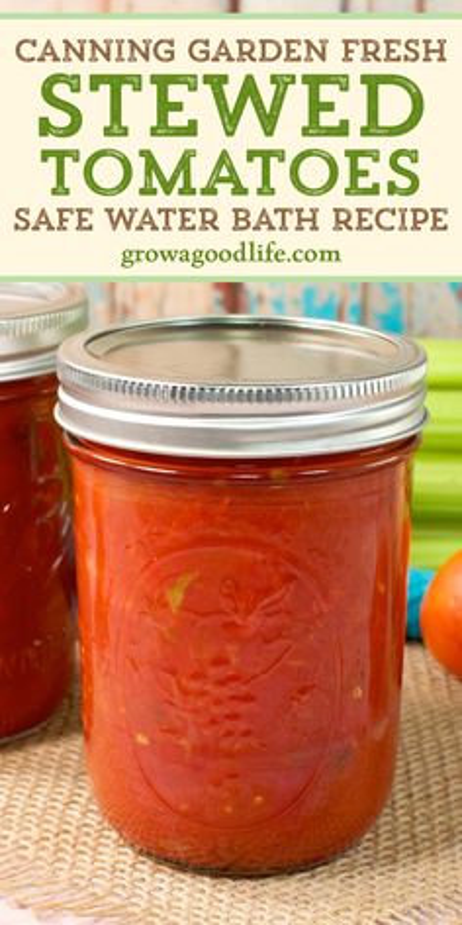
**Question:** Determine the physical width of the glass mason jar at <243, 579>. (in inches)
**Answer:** 3.1in

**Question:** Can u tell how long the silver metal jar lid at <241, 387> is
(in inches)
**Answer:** 3.4in

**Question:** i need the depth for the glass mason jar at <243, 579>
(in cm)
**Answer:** 54.3cm

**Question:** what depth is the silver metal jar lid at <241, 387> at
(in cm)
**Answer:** 54.2cm

